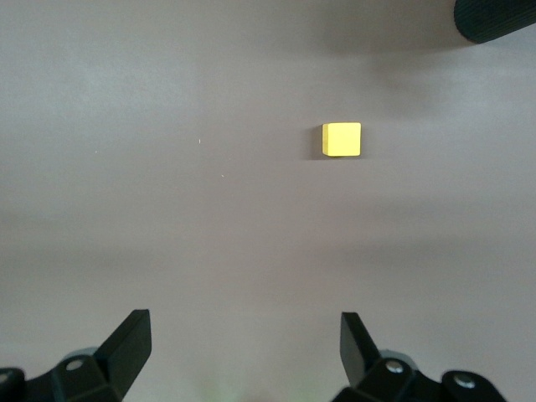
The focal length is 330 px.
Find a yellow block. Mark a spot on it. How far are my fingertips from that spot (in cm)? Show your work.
Where the fingertips would meet: pixel (248, 320), depth: about 16.4 cm
Yellow block: pixel (341, 137), depth: about 48.7 cm
Forward = object depth - fingertip depth = 48.7 - 16.4 = 32.3 cm
Right of the fingertips: about 11.8 cm
Down from the fingertips: about -15.7 cm
Total distance = sqrt(forward^2 + right^2 + down^2) = sqrt(32.3^2 + 11.8^2 + (-15.7)^2) = 37.8 cm
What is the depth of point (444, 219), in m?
0.57
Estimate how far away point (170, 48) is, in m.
0.50
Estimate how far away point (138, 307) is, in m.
0.60
